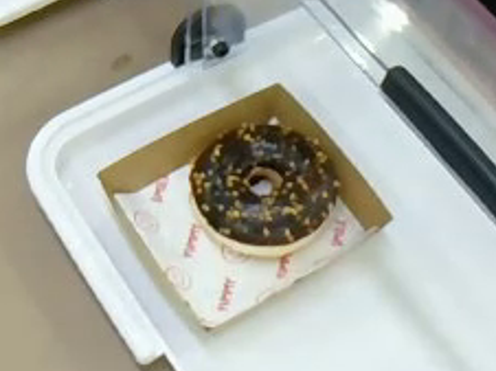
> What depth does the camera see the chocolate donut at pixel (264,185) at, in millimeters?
The chocolate donut at pixel (264,185) sits about 511 mm away.
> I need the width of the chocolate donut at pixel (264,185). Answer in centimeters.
Best guess: 9.1 cm.
